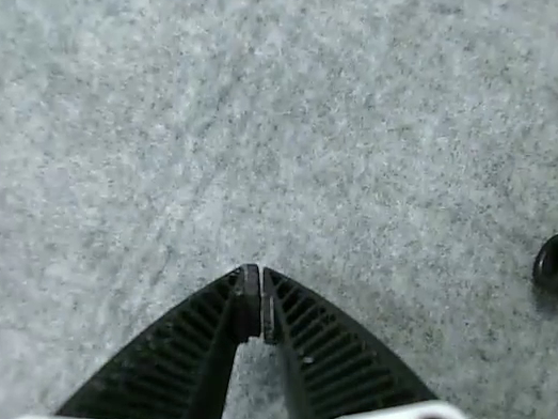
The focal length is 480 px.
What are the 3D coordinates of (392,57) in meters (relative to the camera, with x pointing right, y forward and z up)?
(0.038, 0.161, 0.051)

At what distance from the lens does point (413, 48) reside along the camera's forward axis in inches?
6.36

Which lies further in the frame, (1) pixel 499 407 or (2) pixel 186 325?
(1) pixel 499 407

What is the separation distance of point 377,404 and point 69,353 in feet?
0.33

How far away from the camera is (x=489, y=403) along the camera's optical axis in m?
0.14

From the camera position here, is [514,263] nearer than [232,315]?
No

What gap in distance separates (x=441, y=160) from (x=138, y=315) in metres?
0.11

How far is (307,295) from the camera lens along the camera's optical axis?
0.11 metres

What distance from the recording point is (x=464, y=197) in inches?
6.04

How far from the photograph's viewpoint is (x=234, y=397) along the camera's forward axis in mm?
143

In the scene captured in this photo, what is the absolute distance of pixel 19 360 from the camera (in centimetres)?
14.4

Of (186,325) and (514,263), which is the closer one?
(186,325)

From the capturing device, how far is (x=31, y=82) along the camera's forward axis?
159 millimetres

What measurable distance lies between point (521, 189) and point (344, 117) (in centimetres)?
6.0

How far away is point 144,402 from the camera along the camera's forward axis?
0.287ft

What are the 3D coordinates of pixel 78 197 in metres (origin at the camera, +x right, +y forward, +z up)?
(-0.063, 0.152, 0.004)

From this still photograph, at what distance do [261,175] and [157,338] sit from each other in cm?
6.7

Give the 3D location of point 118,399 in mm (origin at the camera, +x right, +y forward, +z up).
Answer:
(-28, 87, -34)

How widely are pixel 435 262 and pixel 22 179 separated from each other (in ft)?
0.43

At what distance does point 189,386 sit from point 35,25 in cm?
13.6

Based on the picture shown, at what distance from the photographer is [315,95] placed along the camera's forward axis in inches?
6.24
